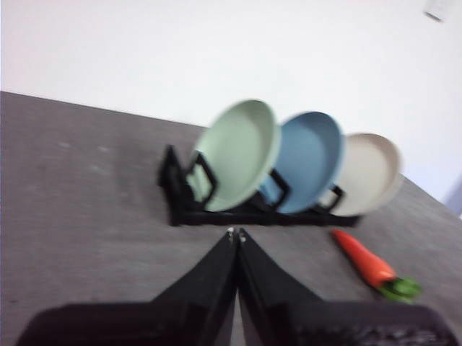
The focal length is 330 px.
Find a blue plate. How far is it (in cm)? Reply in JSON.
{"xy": [310, 158], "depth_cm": 60.5}
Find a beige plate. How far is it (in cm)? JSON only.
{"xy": [369, 173], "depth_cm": 67.4}
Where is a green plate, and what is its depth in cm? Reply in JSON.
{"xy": [237, 152], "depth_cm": 55.8}
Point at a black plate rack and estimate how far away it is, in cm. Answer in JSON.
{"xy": [216, 213], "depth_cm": 52.6}
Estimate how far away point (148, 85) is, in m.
0.782
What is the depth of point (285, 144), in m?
0.657
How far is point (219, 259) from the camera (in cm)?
10.2
